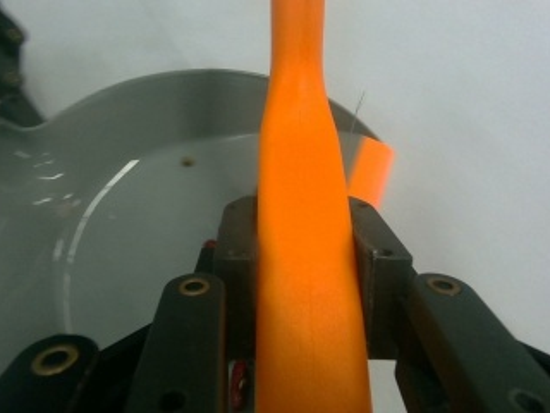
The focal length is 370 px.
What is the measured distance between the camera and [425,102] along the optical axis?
21.0cm

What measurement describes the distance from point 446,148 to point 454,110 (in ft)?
0.09

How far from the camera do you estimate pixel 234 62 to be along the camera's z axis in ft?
0.78

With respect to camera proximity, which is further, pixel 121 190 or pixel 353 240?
pixel 121 190

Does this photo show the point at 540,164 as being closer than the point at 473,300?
No

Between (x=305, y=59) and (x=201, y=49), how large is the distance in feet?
0.50

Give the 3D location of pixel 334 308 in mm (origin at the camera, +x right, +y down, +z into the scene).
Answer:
(12, 21, 78)

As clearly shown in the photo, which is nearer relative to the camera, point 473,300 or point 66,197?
point 473,300

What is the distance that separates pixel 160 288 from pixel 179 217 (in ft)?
0.12

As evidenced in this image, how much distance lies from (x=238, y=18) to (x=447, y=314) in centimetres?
25.4

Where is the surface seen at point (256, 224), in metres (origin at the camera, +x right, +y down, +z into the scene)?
(-0.005, 0.005, 0.094)

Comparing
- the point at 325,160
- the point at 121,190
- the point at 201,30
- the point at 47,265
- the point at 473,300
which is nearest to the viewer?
the point at 473,300

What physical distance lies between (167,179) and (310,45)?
107 mm

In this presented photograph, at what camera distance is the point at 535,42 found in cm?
23.2

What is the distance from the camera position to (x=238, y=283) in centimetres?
7.8

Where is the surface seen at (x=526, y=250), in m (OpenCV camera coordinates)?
(0.108, 0.019, 0.163)

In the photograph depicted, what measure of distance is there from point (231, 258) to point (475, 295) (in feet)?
0.15

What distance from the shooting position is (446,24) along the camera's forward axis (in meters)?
0.24

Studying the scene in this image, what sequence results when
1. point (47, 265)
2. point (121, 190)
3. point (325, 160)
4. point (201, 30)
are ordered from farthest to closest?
1. point (201, 30)
2. point (121, 190)
3. point (47, 265)
4. point (325, 160)

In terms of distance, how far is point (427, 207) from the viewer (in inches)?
6.93

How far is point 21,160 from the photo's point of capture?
16.8cm

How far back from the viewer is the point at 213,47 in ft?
0.81

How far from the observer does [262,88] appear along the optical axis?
0.19m
